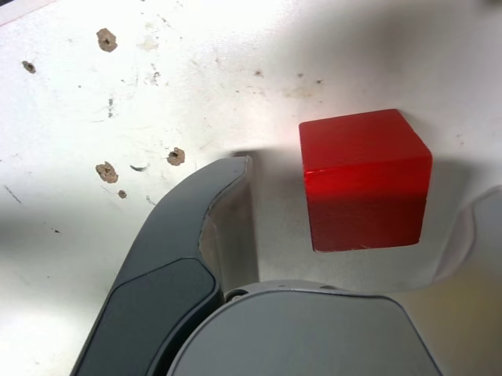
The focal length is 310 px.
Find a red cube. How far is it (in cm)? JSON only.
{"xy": [369, 164], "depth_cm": 9.6}
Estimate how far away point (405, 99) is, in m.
0.123
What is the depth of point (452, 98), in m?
0.121
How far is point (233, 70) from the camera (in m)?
0.122
